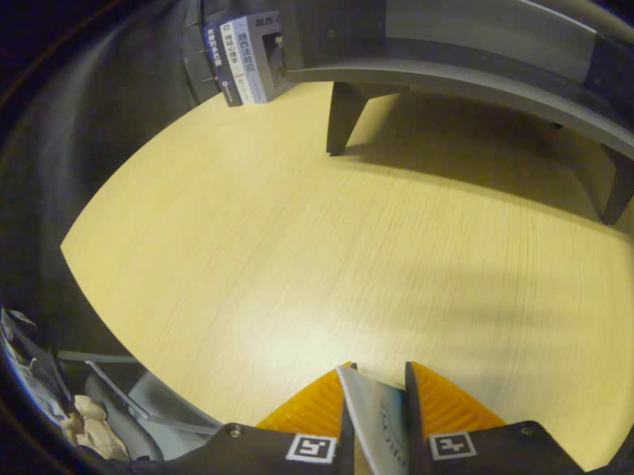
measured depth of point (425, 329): 15.5 cm.
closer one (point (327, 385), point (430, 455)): Point (430, 455).
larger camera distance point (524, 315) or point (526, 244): Point (526, 244).
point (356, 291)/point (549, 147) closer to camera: Point (356, 291).
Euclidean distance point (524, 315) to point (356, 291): 12.8 cm.
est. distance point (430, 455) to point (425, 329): 11.6 cm.
